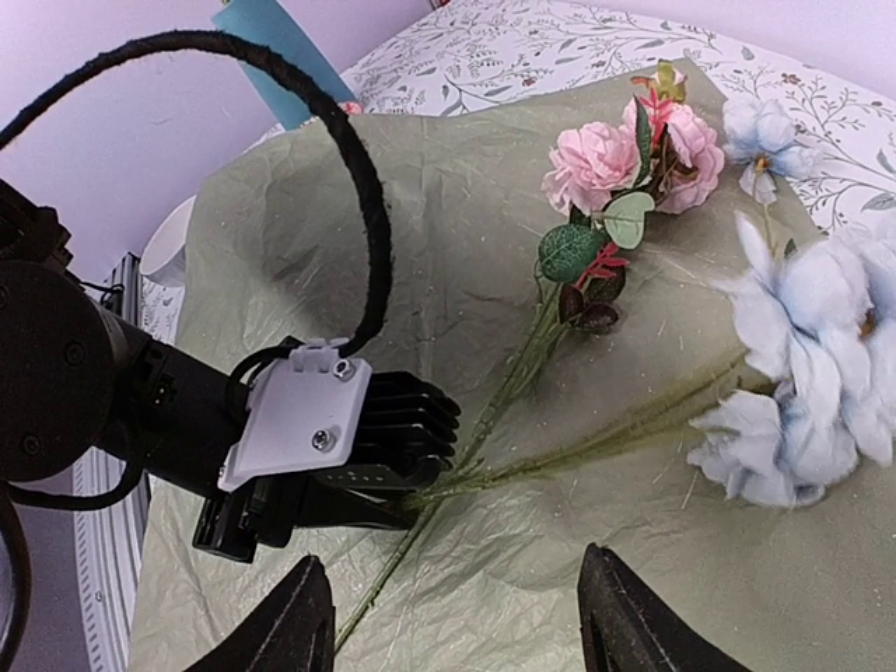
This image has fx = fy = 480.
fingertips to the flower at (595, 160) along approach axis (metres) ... 0.201
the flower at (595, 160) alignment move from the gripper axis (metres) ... 0.080 right, 0.070 up
